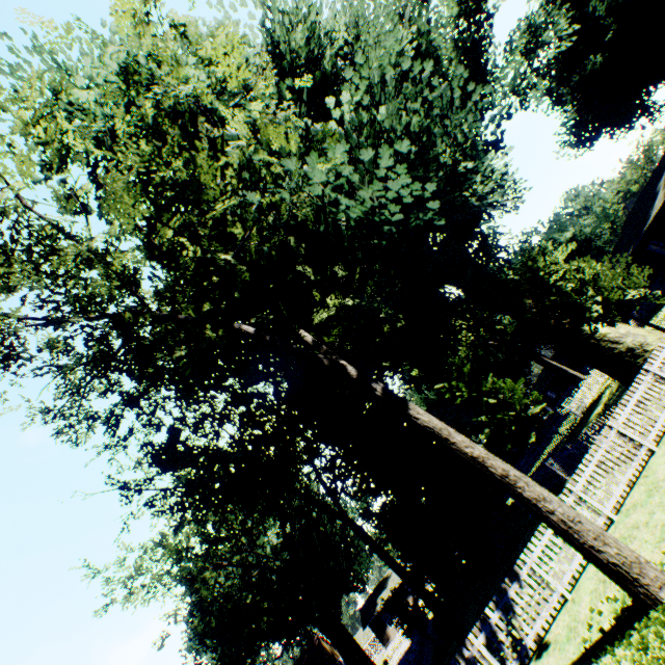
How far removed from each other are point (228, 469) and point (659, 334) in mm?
23518

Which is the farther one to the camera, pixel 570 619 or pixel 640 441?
pixel 640 441

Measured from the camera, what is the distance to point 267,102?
60.0 feet

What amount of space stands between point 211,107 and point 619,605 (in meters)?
22.4

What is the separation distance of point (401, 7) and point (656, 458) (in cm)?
3258

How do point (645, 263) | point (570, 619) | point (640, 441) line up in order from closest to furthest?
point (570, 619), point (640, 441), point (645, 263)

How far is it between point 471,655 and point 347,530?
40322mm

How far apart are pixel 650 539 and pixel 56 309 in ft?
51.3

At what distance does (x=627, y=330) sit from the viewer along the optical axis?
1752cm

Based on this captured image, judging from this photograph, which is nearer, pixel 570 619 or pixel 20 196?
pixel 570 619

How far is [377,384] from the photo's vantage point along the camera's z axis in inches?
348

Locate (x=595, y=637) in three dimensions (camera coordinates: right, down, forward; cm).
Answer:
(521, 603, 657)

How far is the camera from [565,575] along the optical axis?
354 inches

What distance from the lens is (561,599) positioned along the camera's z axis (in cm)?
880

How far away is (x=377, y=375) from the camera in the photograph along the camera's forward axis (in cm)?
2761

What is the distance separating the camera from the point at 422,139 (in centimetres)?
1559

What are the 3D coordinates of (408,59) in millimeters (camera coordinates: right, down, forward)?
(3397, -12132, 14789)

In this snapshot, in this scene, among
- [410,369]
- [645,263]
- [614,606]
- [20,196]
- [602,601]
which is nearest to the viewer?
[614,606]

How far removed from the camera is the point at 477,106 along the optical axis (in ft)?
49.8

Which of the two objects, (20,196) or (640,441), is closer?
(20,196)

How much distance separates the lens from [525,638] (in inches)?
338

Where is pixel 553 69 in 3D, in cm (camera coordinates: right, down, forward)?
(2785, -3322, 4194)

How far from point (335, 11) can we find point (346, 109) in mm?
9361
